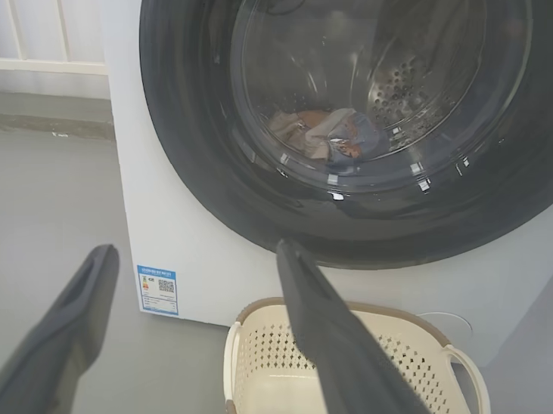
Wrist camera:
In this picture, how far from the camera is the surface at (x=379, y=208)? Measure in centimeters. 51.3 cm, roughly.
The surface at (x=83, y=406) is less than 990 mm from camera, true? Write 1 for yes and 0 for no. 1
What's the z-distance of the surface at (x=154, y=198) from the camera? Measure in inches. Close to 22.1 in.
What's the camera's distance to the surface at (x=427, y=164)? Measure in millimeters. The surface at (x=427, y=164) sits about 511 mm away.
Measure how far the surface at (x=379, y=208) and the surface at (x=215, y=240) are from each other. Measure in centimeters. Looks like 24.6 cm.
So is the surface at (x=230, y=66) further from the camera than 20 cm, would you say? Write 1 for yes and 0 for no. 1
